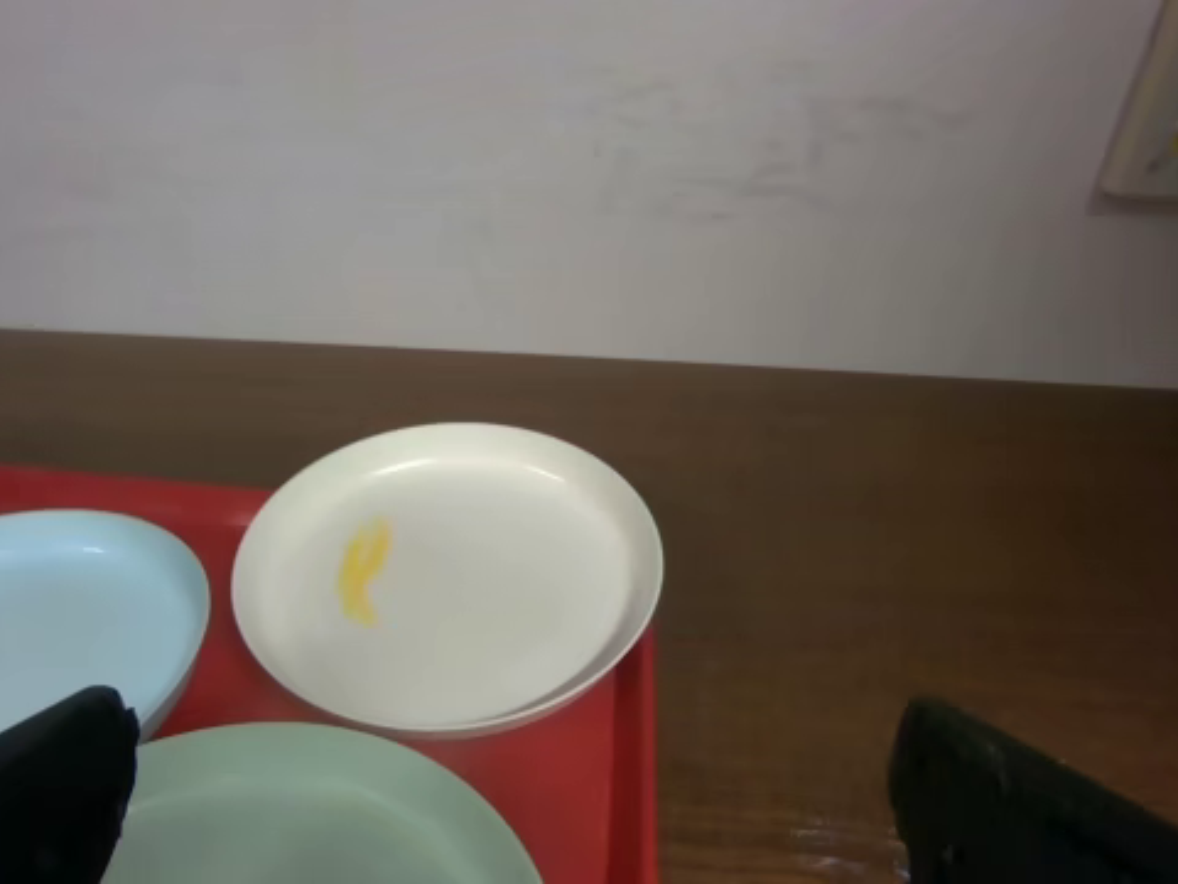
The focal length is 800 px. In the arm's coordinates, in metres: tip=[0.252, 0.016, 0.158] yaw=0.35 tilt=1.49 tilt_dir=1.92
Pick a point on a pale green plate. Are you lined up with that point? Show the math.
Pale green plate: at (273, 801)
Going straight down, the gripper lands: below the image
Gap right in the image ≈ -0.079 m
Gap up in the image ≈ 0.109 m
Image right, in the arm's axes = (cos(yaw), sin(yaw)) = (cos(0.35), sin(0.35)) = (0.939, 0.343)
Image up, in the arm's axes = (-sin(yaw), cos(yaw)) = (-0.343, 0.939)
Move = gap right × image right + gap up × image up = -0.079 × (0.939, 0.343) + 0.109 × (-0.343, 0.939) = (-0.112, 0.075) m
Target = tip + move = (0.252, 0.016) + (-0.112, 0.075) = (0.140, 0.091) m
Length of the move = √((-0.112)² + 0.075²) = 0.135 m
Lined up (within 0.02 m)? 0.135 ≥ 0.02, so no
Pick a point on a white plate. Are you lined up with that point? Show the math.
White plate: at (447, 637)
Going straight down, the gripper lands: below the image
Gap right in the image ≈ -0.025 m
Gap up in the image ≈ 0.188 m
Image right, in the arm's axes = (cos(yaw), sin(yaw)) = (cos(0.35), sin(0.35)) = (0.939, 0.343)
Image up, in the arm's axes = (-sin(yaw), cos(yaw)) = (-0.343, 0.939)
Move = gap right × image right + gap up × image up = -0.025 × (0.939, 0.343) + 0.188 × (-0.343, 0.939) = (-0.088, 0.168) m
Target = tip + move = (0.252, 0.016) + (-0.088, 0.168) = (0.164, 0.184) m
Length of the move = √((-0.088)² + 0.168²) = 0.190 m
Lined up (within 0.02 m)? 0.190 ≥ 0.02, so no
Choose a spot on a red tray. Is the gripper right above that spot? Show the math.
Red tray: at (560, 772)
Going straight down, the gripper lands: below the image
Gap right in the image ≈ 0.020 m
Gap up in the image ≈ 0.125 m
Image right, in the arm's axes = (cos(yaw), sin(yaw)) = (cos(0.35), sin(0.35)) = (0.939, 0.343)
Image up, in the arm's axes = (-sin(yaw), cos(yaw)) = (-0.343, 0.939)
Move = gap right × image right + gap up × image up = 0.020 × (0.939, 0.343) + 0.125 × (-0.343, 0.939) = (-0.024, 0.124) m
Target = tip + move = (0.252, 0.016) + (-0.024, 0.124) = (0.228, 0.140) m
Length of the move = √((-0.024)² + 0.124²) = 0.126 m
Lined up (within 0.02 m)? 0.126 ≥ 0.02, so no
